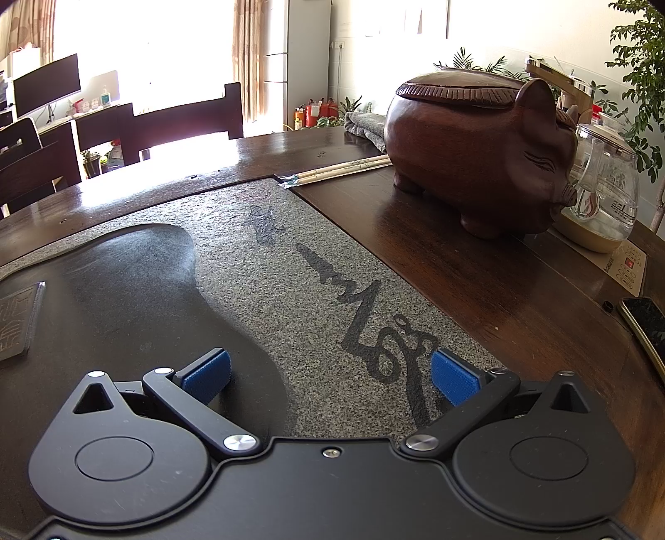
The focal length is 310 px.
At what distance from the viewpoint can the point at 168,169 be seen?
0.39 m

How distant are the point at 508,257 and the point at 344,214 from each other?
156 millimetres

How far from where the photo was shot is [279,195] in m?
0.32

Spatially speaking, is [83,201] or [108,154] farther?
[108,154]

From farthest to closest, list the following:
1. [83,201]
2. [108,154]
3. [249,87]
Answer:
[249,87] > [108,154] > [83,201]

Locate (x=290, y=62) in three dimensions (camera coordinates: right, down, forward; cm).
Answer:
(-42.8, -217.5, 261.3)

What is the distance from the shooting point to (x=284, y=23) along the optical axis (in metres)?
2.33

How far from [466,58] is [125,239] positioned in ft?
7.69

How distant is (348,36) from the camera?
8.208 ft

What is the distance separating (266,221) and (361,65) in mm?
3076

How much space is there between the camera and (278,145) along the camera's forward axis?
474 mm

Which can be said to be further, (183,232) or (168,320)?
(183,232)

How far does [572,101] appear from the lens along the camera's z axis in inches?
11.62

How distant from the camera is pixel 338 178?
1.183 ft

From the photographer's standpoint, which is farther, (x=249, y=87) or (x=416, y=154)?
(x=249, y=87)

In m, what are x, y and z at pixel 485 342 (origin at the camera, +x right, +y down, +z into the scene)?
(0.093, 0.040, 0.168)

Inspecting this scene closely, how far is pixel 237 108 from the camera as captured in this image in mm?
828

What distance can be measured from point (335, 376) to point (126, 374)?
11.6cm

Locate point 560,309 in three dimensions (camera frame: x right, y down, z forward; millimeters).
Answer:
(177, 26, 193)

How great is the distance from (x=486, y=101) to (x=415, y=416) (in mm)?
227

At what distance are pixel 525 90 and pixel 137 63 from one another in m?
3.54

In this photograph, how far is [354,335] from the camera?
0.17 m

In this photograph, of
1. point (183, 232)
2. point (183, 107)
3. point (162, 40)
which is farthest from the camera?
point (162, 40)
